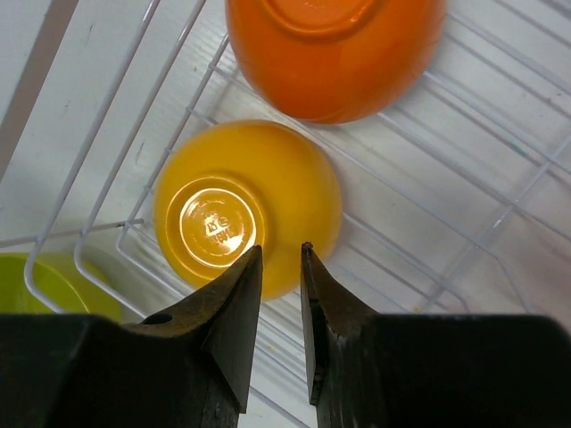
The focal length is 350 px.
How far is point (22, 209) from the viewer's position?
0.27 meters

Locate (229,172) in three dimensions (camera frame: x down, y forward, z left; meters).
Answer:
(-0.019, 0.165, 0.030)

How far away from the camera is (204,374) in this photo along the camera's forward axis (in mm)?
69

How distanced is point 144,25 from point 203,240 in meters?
0.16

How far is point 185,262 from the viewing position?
17.1cm

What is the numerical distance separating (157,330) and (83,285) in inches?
7.95

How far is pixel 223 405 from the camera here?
0.279 ft

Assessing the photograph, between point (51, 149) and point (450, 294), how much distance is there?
30.5 cm

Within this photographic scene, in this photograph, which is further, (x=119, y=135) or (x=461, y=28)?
(x=119, y=135)

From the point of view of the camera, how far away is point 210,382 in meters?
0.07

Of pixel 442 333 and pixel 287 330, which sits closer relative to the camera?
pixel 442 333

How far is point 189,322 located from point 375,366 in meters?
0.05

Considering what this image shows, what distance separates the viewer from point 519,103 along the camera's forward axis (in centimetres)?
20.4

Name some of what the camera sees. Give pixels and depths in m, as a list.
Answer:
- orange bowl (335, 53): 0.153 m
- upturned glossy yellow plastic bowl (223, 214): 0.164 m

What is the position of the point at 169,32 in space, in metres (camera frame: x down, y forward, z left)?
(-0.120, 0.232, 0.082)

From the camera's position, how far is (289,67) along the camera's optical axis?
0.16 metres

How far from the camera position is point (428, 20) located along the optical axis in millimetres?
154

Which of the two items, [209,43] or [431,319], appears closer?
[431,319]
